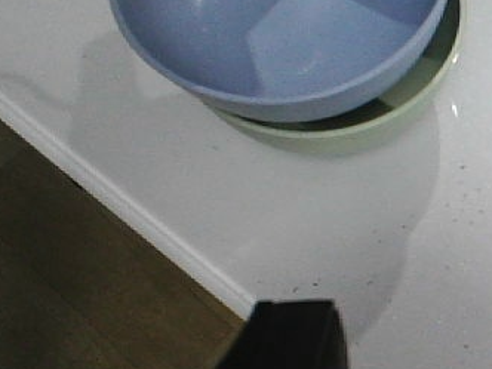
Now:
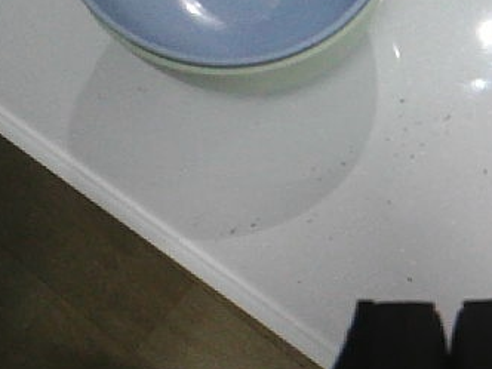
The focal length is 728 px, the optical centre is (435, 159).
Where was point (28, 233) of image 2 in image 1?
[76, 272]
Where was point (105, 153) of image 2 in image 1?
[177, 208]
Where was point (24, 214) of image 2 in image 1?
[73, 253]
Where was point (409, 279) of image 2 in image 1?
[466, 346]
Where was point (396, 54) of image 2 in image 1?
[457, 122]
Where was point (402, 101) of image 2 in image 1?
[462, 168]
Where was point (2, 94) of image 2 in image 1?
[83, 148]
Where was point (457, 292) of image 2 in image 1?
out of view
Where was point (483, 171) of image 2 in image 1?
out of view
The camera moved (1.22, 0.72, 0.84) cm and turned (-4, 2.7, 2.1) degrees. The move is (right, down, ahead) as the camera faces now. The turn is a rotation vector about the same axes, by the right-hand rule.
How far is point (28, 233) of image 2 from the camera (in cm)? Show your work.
In image 1: (76, 272)
Lens distortion: too large to triangulate
Depth ≈ 110.8 cm
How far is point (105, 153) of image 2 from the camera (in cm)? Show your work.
In image 1: (177, 208)
Lens distortion: small
Without the rotation = (177, 208) rotated by (4, -2.7, -2.1) degrees = (140, 168)
Disparity in x = 140 - 105 = 35 px
Pixels from centre = 140 - 435 = -295 px
Depth = (focal length * move right - pixels from centre * move ahead) / disparity = (728 * 1.22 - (-295) * 0.84) / 35 = (888.16 - (-247.8)) / 35 = 1135.96 / 35 = 32.5 cm
